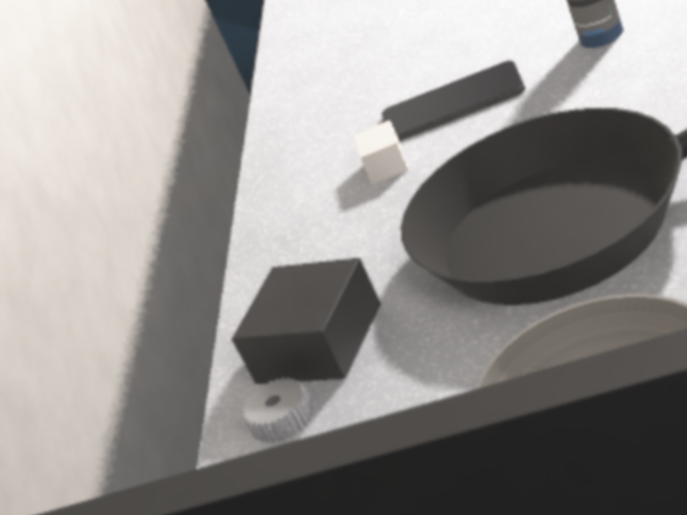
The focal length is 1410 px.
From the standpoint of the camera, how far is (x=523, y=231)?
1212 millimetres

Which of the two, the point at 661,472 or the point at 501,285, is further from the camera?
the point at 501,285

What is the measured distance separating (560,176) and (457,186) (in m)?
0.09

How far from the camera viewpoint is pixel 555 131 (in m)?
1.27

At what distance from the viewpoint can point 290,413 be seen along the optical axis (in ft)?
3.62

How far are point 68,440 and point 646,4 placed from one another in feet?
2.50

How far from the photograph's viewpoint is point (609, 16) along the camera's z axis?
1417 mm

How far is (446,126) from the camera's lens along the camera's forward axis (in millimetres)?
1422

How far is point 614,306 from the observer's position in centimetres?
103.1

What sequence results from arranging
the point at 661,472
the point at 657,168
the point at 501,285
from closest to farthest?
the point at 661,472, the point at 501,285, the point at 657,168

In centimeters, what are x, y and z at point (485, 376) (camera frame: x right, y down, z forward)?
(10.2, 8.5, 101.3)

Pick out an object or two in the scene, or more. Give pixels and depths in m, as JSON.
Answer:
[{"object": "block", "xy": [380, 152], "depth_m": 1.366}, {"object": "gear", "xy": [278, 410], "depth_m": 1.108}, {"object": "box", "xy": [308, 320], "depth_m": 1.135}, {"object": "phone", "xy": [455, 101], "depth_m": 1.439}]

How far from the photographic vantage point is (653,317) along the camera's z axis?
1016 mm

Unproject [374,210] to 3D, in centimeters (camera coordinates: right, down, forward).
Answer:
(3.0, -4.5, 134.2)

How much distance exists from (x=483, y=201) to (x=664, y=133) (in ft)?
0.58

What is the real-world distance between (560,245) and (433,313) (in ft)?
0.39

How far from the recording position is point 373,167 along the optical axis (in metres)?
1.37

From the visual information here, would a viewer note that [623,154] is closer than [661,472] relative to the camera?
No
